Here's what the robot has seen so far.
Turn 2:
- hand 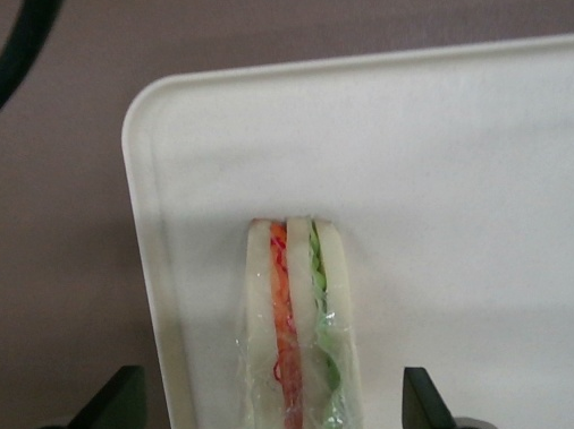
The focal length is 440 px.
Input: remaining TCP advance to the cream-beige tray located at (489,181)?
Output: about 0.075 m
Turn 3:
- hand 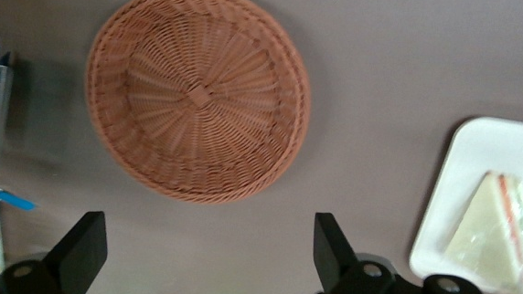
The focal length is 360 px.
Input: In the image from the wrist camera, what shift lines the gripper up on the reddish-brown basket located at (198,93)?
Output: 0.042 m to the left and 0.012 m up
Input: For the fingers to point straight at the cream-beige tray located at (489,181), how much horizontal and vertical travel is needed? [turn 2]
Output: 0.105 m to the right and 0.067 m up
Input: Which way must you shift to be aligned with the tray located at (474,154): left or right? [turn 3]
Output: right
